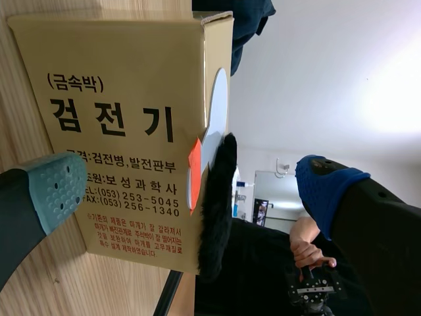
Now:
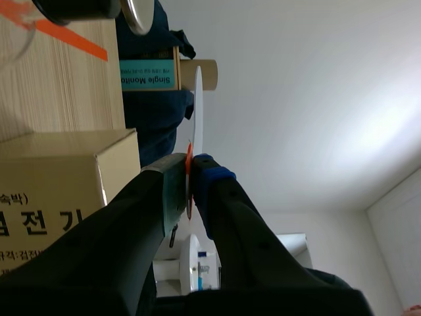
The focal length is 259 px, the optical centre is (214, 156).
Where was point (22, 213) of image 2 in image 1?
[95, 104]
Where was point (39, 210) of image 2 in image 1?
[116, 103]
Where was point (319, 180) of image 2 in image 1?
[382, 127]
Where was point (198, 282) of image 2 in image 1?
[234, 208]
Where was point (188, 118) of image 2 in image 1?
[258, 34]
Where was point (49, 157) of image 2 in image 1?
[134, 21]
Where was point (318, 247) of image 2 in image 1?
hidden
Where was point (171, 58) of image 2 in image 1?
out of view
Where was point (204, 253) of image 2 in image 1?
[242, 184]
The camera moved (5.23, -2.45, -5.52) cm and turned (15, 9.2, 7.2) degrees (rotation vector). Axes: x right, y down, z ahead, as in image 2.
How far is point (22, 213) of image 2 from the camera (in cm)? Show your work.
Match in image 1: (95, 104)
Lens distortion: too large to triangulate
Depth by eye ≈ 18.4 cm
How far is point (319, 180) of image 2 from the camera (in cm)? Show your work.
Match in image 1: (382, 127)
Lens distortion: small
Without the rotation = (382, 127) rotated by (-15, -9.2, -7.2) degrees = (327, 178)
Shift in x = 327 - 319 = 8 px, too small to triangulate
Depth by eye ≈ 196.4 cm
